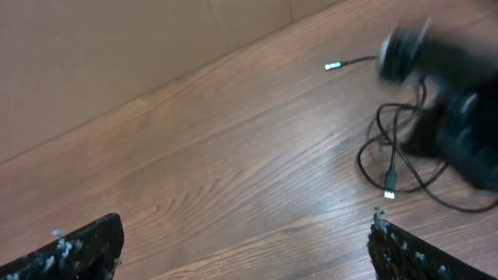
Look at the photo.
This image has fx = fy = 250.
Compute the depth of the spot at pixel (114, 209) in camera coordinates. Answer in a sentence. It's roughly 51.4cm from the lens.
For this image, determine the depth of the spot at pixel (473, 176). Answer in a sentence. I'd say 18.6cm.
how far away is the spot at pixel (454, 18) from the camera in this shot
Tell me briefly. Estimated at 46.6cm.
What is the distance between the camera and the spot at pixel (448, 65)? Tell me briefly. About 20.3cm from the camera.
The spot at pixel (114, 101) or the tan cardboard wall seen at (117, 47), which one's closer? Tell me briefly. Closer: the tan cardboard wall seen at (117, 47)
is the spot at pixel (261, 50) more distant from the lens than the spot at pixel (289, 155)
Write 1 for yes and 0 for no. 1
